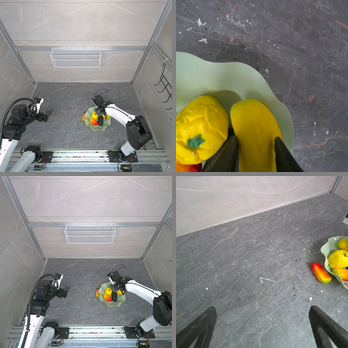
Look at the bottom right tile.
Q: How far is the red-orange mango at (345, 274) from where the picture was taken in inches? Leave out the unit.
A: 13.7
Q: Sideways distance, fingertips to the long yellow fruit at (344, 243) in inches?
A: right 13.0
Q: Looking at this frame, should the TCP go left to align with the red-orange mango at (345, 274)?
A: No.
